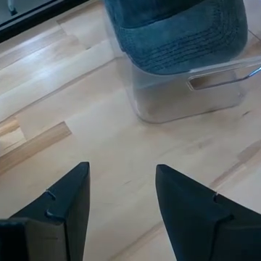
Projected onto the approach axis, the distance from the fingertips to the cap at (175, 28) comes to 17 centimetres.
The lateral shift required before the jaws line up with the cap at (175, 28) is 6 centimetres to the right.
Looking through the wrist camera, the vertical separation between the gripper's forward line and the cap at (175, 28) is 7 centimetres up.
